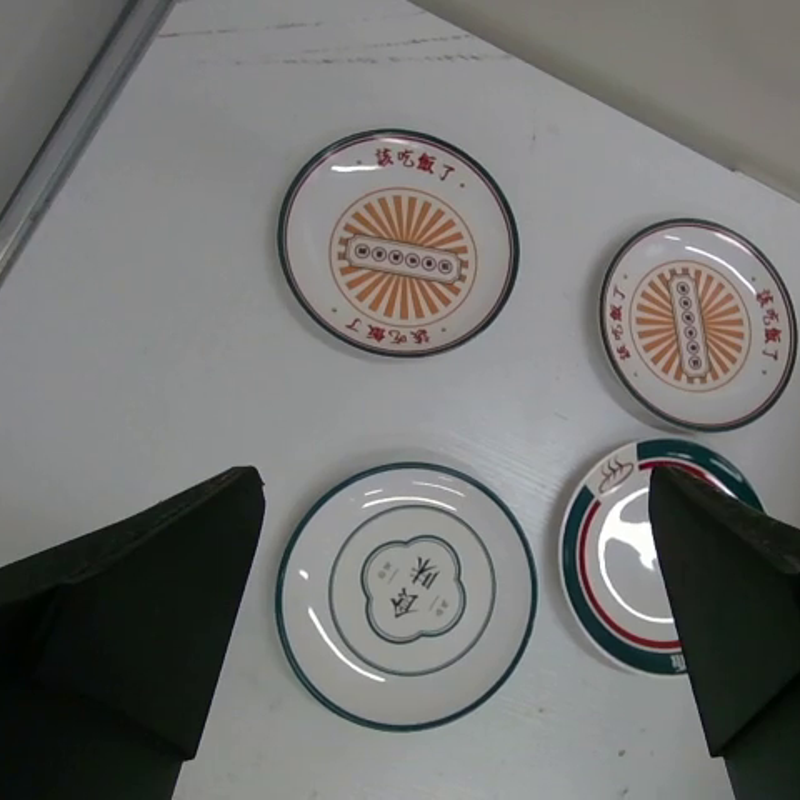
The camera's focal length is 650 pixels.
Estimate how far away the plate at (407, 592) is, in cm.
44.4
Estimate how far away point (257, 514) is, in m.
0.151
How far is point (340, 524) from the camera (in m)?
0.454
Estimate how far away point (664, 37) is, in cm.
49.1
